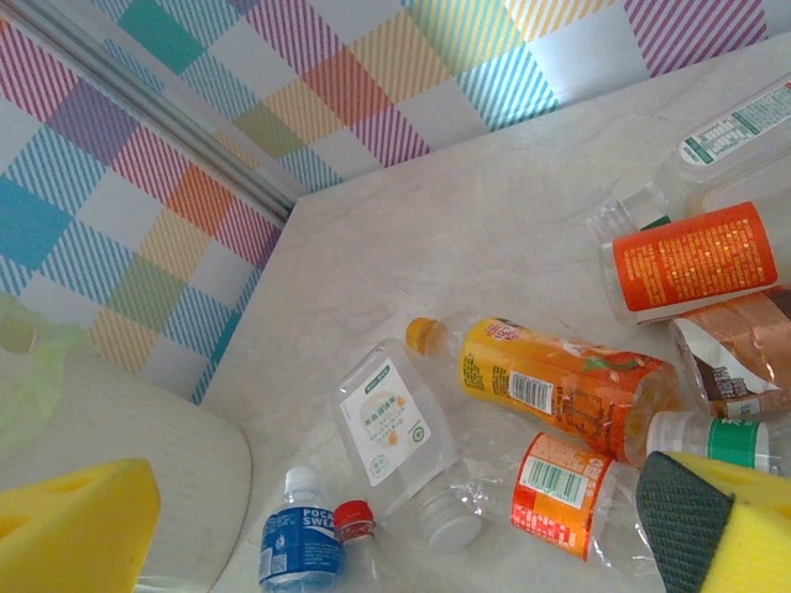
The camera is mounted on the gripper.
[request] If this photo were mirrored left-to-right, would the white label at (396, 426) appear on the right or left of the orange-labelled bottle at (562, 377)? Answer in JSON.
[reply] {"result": "right"}
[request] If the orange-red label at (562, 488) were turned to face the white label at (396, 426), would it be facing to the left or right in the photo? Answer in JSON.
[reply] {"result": "left"}
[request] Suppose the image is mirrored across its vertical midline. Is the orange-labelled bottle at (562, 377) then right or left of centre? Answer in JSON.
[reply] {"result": "left"}
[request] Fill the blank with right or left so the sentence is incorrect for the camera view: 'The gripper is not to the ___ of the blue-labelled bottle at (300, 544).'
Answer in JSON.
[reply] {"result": "right"}
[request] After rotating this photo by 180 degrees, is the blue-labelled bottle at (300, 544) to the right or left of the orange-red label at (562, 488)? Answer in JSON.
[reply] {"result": "right"}
